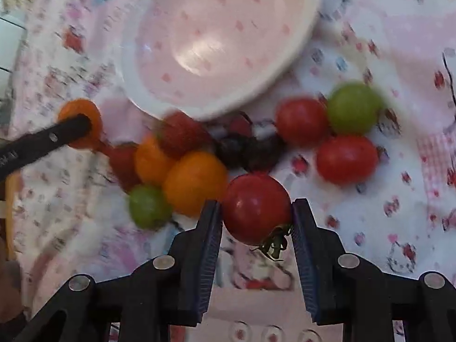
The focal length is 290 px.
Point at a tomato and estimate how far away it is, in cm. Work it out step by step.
Pixel: (256, 207)
Endpoints: (233, 179), (274, 234)
Apparent size = sqrt((274 - 233)**2 + (234 - 179)**2) = 69 px
Actual size ~ 2.9 cm
Depth = focal length * actual size / apparent size = 290 * 2.9 / 69 = 12.2 cm
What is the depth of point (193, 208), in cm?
16.8
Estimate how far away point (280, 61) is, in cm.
18.4
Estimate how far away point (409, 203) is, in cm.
13.8
